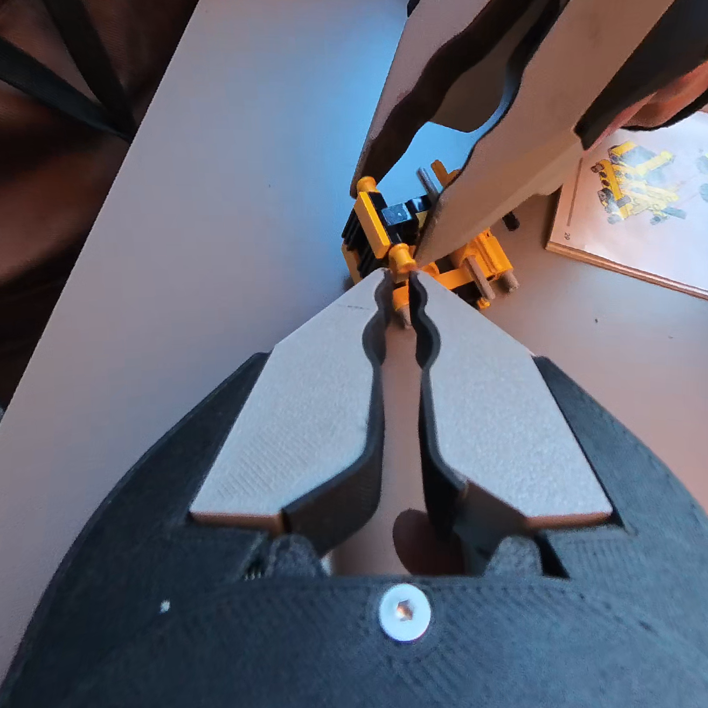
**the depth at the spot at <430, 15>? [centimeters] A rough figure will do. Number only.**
13

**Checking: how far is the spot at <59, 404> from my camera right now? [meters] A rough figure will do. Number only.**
0.18

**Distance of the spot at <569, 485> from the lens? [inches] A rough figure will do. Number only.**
3

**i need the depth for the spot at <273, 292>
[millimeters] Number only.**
187

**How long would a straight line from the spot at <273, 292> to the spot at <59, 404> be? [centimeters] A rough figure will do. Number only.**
9

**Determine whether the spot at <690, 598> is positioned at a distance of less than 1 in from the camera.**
no

